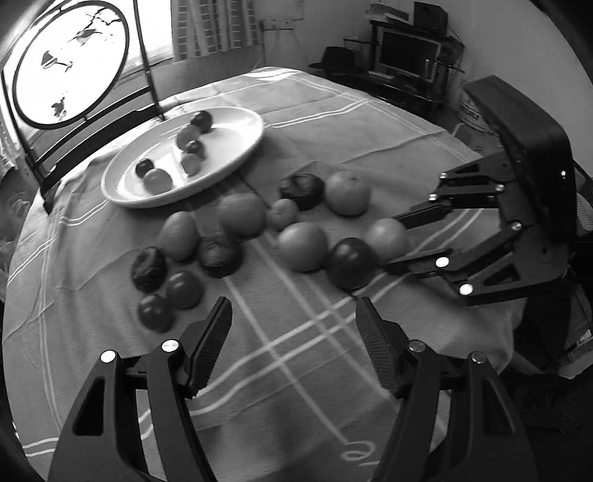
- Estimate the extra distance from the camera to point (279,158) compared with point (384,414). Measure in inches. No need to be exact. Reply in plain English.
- Around 7 inches deeper.
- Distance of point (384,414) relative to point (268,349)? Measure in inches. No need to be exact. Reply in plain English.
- Just about 4 inches.
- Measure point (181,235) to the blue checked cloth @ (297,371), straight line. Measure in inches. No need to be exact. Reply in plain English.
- I get 5 inches.
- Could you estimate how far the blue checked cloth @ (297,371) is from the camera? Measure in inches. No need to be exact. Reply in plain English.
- 5 inches or so.
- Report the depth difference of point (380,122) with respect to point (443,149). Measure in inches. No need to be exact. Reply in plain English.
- It's 2 inches deeper.
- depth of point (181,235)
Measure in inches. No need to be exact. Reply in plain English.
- Its depth is about 7 inches.
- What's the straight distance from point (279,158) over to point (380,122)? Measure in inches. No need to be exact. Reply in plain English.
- About 8 inches, straight-line.
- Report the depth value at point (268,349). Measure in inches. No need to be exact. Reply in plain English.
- Its depth is about 6 inches.
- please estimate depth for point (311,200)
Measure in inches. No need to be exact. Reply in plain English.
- The camera is 9 inches from point (311,200).
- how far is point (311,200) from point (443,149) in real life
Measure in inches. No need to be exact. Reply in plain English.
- Straight line: 10 inches.
